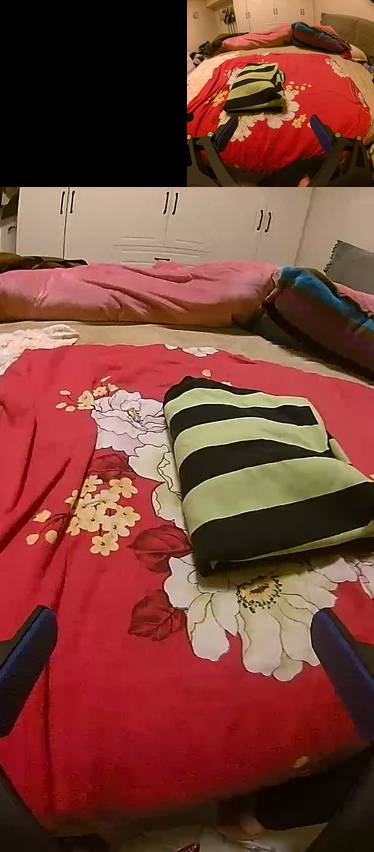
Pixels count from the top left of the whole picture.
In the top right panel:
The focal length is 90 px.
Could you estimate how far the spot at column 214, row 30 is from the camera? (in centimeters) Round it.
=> about 189 centimeters
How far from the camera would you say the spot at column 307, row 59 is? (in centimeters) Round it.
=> about 54 centimeters
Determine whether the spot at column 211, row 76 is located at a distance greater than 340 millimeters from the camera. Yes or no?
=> yes
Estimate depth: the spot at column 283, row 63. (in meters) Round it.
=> about 0.51 meters
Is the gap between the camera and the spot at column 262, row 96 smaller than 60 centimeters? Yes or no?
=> yes
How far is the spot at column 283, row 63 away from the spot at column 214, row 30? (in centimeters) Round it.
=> about 342 centimeters
